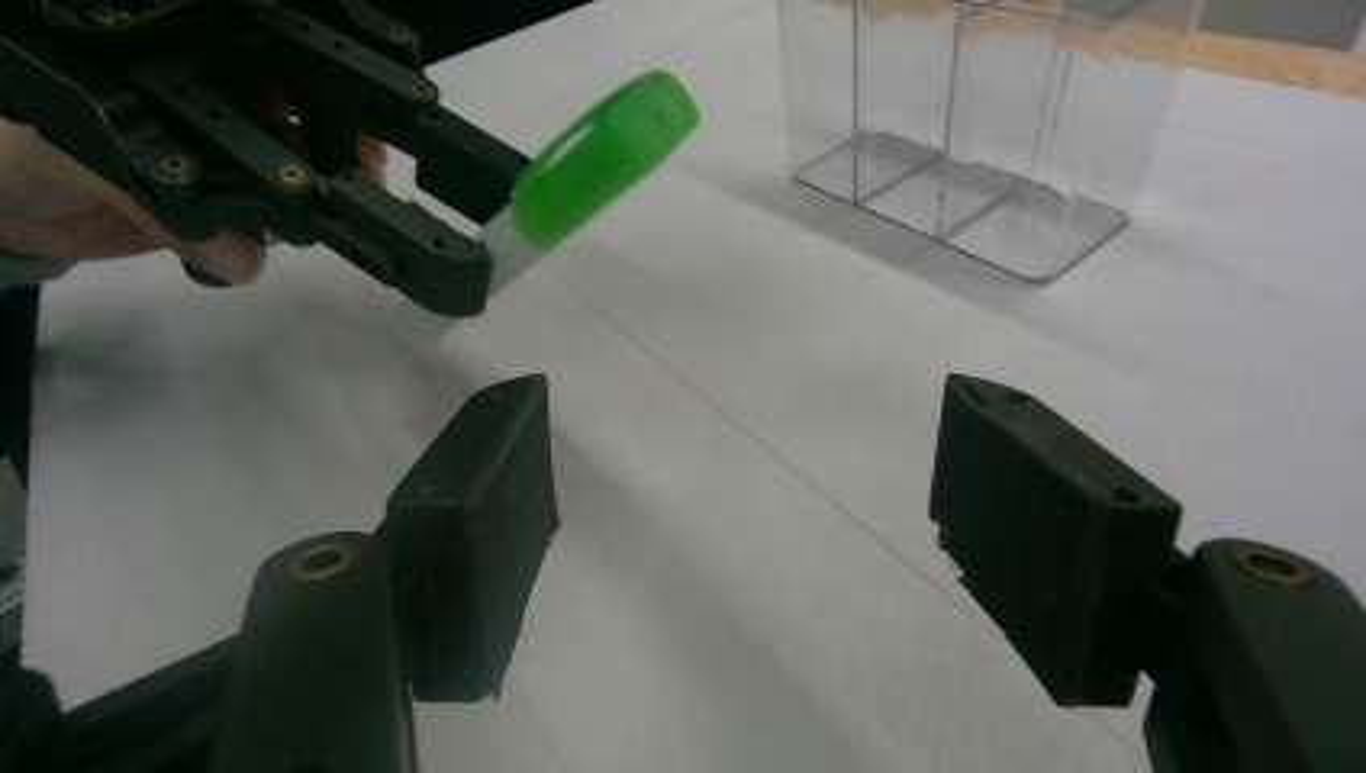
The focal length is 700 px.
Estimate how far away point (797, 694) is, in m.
0.154
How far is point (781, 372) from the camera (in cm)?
22.5
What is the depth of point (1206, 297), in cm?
21.9
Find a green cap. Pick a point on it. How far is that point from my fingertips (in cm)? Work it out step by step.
Where the fingertips would meet: at (736, 440), depth ≈ 11.2 cm
Green cap: at (629, 133), depth ≈ 13.5 cm
Ahead = object depth - fingertip depth = 13.5 - 11.2 = 2.3 cm
Right of the fingertips ≈ -1.9 cm
Down from the fingertips ≈ -5.7 cm
Total distance = sqrt(ahead^2 + right^2 + down^2) = sqrt(2.3^2 + (-1.9)^2 + (-5.7)^2) = 6.4 cm
